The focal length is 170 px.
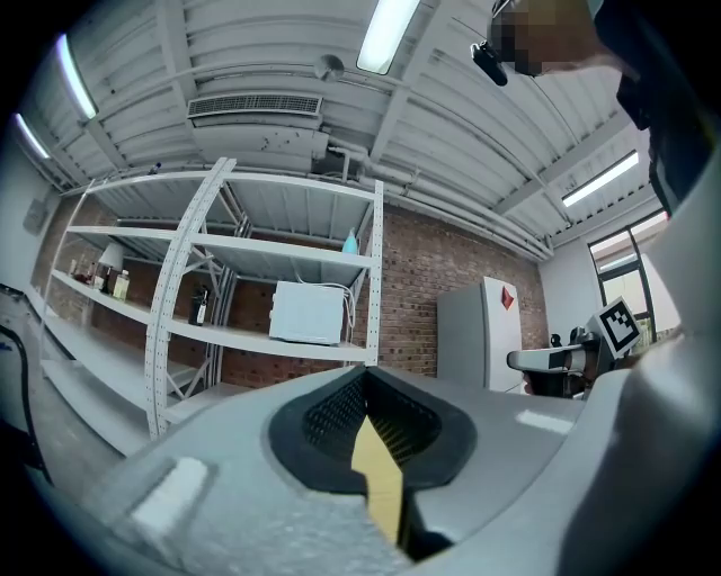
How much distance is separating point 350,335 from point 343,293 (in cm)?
63.7

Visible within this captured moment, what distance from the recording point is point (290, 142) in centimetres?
112.9

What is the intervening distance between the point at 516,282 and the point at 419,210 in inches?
78.23

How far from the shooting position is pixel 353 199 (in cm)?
93.7

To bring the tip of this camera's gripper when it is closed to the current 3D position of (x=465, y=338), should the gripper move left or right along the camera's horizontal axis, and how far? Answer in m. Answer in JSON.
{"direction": "right", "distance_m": 0.777}

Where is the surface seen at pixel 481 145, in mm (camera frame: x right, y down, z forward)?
(1208, -1390, 1218)

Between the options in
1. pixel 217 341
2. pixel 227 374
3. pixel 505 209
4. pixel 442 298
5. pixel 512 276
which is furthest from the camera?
pixel 512 276

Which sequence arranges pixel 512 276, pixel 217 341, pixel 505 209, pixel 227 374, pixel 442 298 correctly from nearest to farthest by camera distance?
pixel 217 341 → pixel 227 374 → pixel 442 298 → pixel 505 209 → pixel 512 276

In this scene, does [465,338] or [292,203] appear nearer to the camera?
[292,203]

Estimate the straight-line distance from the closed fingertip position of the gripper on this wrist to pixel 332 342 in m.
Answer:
0.61

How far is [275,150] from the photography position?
46.59 inches

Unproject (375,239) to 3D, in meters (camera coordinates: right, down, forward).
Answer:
(0.069, -0.218, 0.826)

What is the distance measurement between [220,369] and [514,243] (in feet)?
12.80

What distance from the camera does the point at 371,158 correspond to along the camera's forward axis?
4.614 feet

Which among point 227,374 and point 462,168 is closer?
point 227,374

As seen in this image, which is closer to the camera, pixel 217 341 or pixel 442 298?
pixel 217 341

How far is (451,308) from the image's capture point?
132.4 centimetres

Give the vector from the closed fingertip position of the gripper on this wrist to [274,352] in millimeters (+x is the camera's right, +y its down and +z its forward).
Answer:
(-343, 215, 472)

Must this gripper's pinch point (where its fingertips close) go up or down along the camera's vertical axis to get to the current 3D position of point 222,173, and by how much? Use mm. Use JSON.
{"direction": "up", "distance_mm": 676}

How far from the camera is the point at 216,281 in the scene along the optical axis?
966 millimetres

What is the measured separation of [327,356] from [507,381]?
130.4 cm

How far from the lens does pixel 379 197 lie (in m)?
0.91

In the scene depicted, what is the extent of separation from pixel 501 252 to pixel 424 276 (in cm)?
173.3

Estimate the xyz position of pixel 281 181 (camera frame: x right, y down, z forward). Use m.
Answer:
(-0.431, -0.541, 0.780)

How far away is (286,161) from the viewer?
1.31 meters

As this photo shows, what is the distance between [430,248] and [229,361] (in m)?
2.14

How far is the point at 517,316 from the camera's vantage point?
3.589 ft
